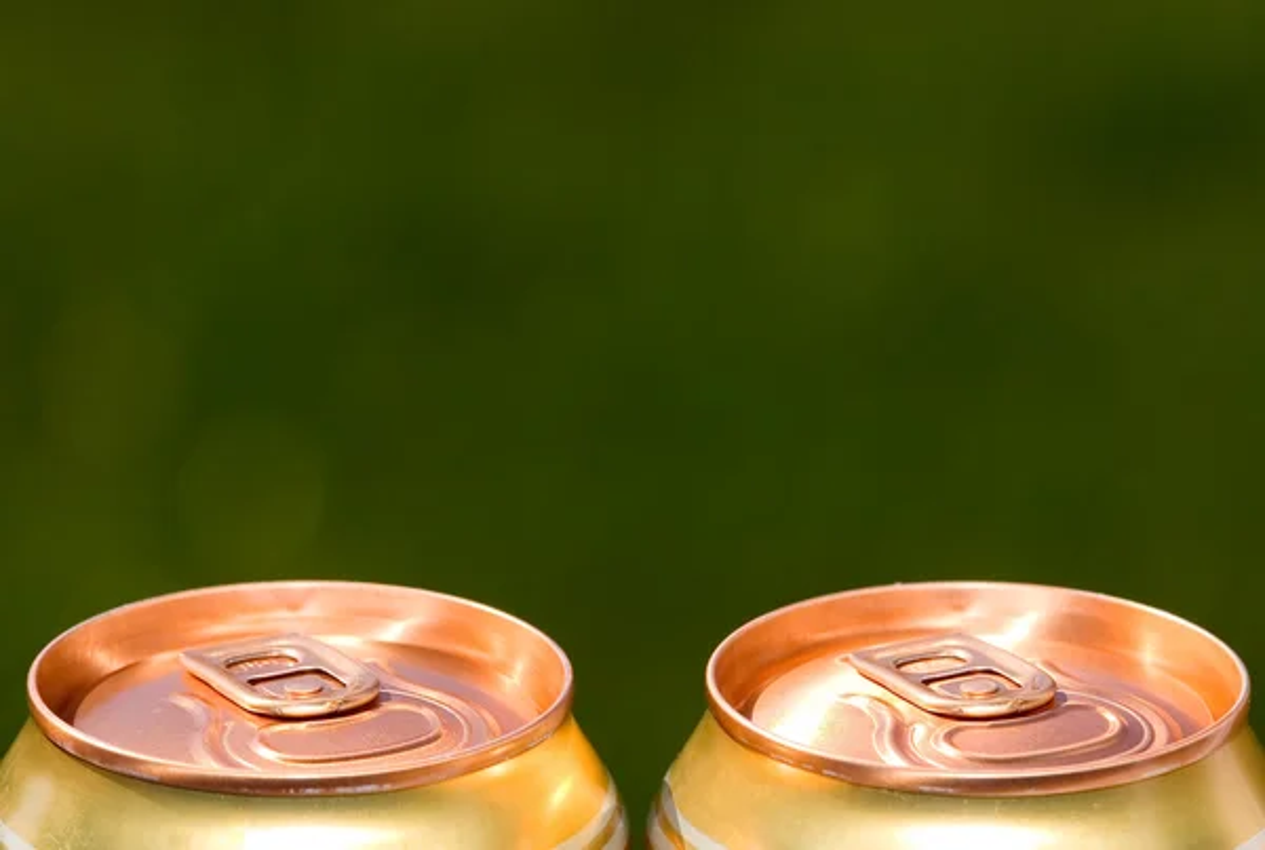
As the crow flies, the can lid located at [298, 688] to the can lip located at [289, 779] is 2.8 cm.
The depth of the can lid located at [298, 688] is 31.2 cm.
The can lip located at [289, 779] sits 28.5 cm from the camera.
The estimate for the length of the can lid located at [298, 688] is 5.5 cm.
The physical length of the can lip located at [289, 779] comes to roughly 5.2 cm.
